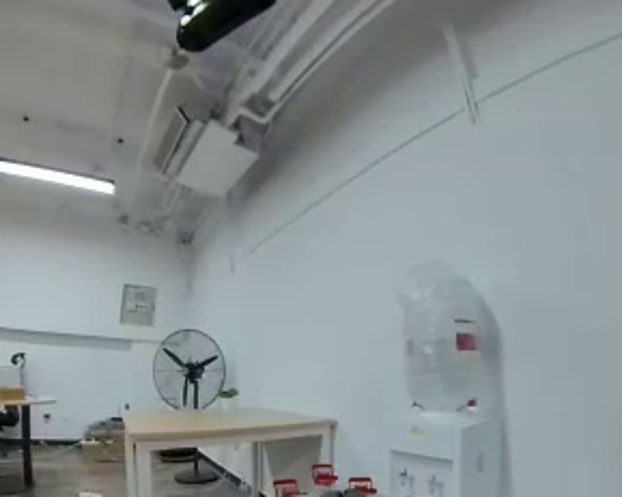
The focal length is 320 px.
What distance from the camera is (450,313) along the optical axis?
93.5 cm

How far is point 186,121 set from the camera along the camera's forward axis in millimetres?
2469

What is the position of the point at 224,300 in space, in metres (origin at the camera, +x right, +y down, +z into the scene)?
(-0.866, 0.494, 3.212)

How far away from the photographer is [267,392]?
2.115 m

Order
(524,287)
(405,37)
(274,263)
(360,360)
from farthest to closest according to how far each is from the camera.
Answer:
1. (274,263)
2. (405,37)
3. (360,360)
4. (524,287)

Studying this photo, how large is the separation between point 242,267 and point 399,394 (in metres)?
2.080

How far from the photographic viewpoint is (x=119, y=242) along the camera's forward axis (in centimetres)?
413.2

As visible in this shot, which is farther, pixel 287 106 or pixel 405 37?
pixel 287 106

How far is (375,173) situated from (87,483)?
3165mm

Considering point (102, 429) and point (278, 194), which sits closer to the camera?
point (278, 194)

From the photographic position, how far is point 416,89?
1.668m

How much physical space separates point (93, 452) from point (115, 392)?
0.779 metres

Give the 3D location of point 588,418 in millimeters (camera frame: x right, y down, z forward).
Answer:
(801, 446, 648)

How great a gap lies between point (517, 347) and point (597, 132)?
2.578 feet

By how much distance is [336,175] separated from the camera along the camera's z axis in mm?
2069

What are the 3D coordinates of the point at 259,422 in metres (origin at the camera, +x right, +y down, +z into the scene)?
(-0.263, 0.811, 1.390)

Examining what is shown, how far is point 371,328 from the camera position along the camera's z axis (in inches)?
58.14

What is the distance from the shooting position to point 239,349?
2.653m

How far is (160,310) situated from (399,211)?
3704mm

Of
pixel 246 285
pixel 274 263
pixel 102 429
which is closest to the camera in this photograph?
pixel 274 263

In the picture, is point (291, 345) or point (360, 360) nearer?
point (360, 360)

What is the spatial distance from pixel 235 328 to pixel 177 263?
85.41 inches

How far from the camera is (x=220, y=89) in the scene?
2.556m
